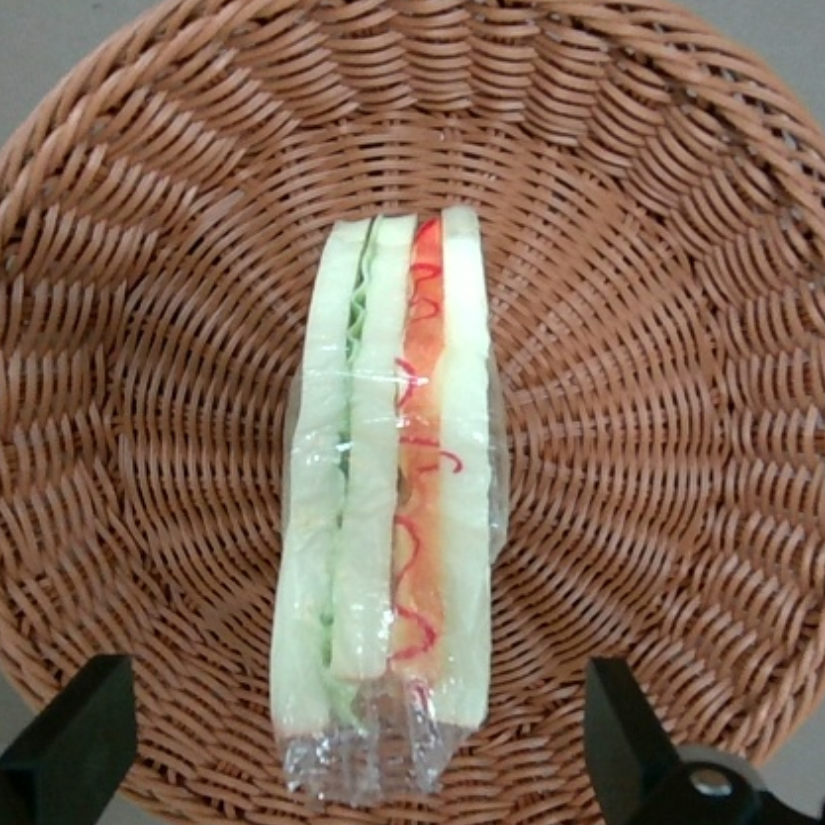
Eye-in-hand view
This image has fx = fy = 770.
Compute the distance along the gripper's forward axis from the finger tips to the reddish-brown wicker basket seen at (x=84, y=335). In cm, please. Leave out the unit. 10.5
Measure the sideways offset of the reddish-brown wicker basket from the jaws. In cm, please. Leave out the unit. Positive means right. -10.1
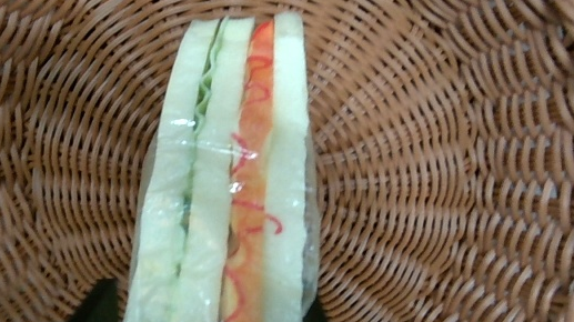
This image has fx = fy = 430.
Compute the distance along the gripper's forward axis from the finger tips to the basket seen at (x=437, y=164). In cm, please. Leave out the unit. 4.1
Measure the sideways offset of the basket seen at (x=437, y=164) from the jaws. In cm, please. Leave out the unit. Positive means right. 10.3
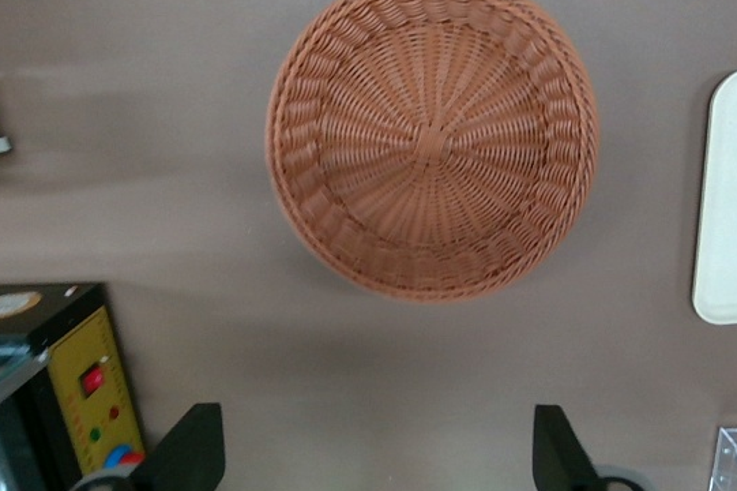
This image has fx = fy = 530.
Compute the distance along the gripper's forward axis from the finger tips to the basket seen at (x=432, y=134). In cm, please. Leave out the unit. 36.2
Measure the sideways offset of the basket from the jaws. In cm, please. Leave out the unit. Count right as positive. 2.4
